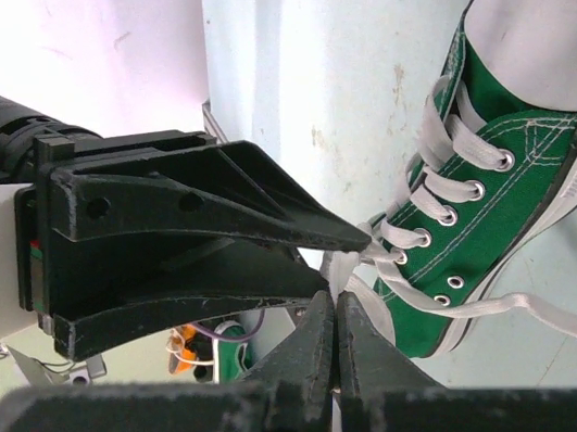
[request] how much to nudge the hand left or right for the shoe at x=543, y=100
[reply] Right by 71 mm.
[request] What depth does the camera see the shoe at x=543, y=100 at?
[reply] Approximately 159 mm.
